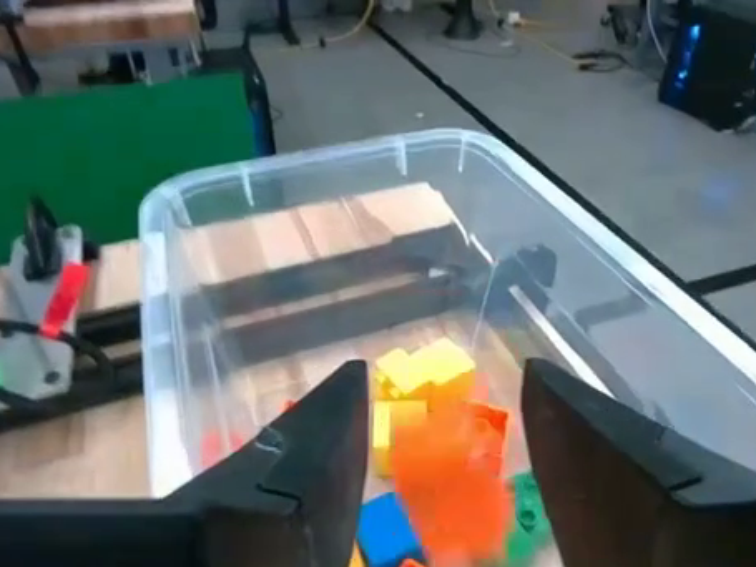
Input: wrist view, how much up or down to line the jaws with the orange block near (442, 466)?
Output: down by 3.8 inches
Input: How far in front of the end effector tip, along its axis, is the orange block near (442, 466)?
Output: 3.8 inches
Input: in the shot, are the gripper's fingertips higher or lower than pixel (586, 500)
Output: higher
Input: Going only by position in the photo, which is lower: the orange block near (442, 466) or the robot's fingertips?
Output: the orange block near (442, 466)
